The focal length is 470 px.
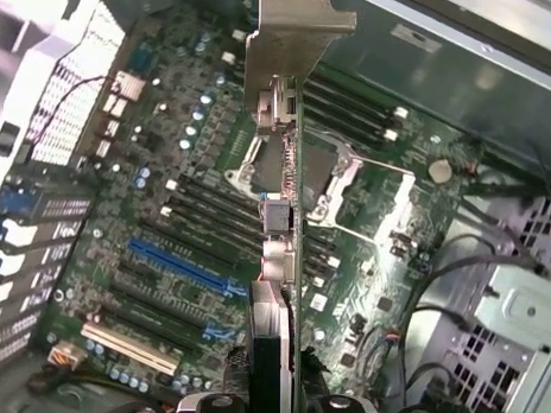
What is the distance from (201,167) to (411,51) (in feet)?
0.618

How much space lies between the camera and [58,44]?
0.835 feet

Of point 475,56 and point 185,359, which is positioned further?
point 185,359

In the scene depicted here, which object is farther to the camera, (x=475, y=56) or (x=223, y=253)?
(x=223, y=253)

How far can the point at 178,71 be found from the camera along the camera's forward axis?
39.7 cm

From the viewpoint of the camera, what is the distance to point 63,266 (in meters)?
0.390

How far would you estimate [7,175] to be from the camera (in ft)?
0.808

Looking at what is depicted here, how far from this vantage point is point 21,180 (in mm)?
285

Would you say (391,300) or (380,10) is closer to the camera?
(380,10)

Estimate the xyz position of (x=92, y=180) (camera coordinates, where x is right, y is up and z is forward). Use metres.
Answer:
(-0.155, 0.022, 0.388)

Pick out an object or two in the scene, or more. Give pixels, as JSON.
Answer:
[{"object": "gpu", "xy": [282, 232]}]

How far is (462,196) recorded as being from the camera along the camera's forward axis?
412 millimetres

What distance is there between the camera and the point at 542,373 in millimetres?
334

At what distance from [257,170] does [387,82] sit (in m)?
0.127

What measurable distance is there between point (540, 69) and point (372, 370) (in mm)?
269

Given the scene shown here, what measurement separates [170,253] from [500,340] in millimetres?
279

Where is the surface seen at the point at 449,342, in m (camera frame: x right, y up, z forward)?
(0.157, -0.123, 0.425)

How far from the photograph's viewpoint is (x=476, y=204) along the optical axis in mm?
428
